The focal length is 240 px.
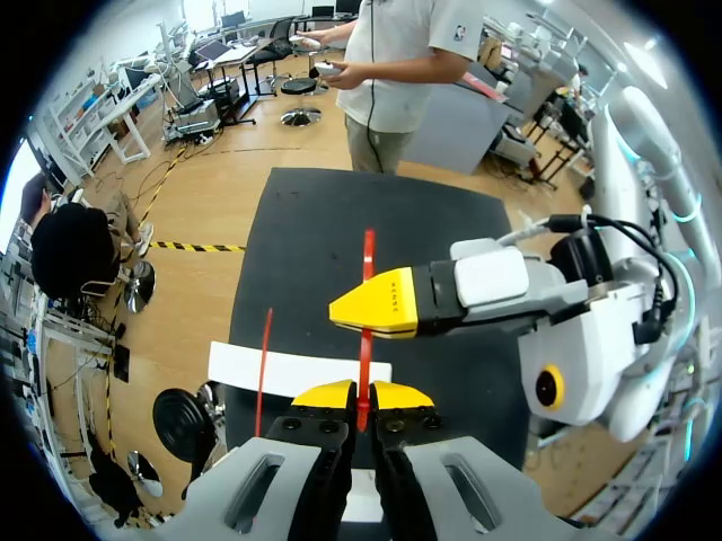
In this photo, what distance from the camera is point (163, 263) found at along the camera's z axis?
3.867 ft

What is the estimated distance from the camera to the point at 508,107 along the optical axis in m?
1.038

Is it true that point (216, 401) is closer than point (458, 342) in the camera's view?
No

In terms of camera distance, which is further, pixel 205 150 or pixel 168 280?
pixel 205 150

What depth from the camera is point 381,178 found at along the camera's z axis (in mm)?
591

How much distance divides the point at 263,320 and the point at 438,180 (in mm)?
1700

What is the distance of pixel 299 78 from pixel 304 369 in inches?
93.06

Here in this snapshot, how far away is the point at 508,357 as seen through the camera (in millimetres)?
463

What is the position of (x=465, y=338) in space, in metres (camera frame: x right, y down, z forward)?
(0.210, 0.128, 0.468)

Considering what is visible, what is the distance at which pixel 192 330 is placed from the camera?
1083 mm

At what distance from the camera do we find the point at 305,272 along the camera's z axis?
476mm

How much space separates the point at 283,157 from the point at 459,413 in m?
1.882

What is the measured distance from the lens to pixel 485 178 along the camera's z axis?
1.814 metres

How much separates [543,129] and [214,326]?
3607mm

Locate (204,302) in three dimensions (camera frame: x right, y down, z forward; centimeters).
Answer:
(-93.3, 13.8, 114.9)

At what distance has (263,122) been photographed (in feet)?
5.713

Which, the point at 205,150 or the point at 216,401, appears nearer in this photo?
the point at 216,401
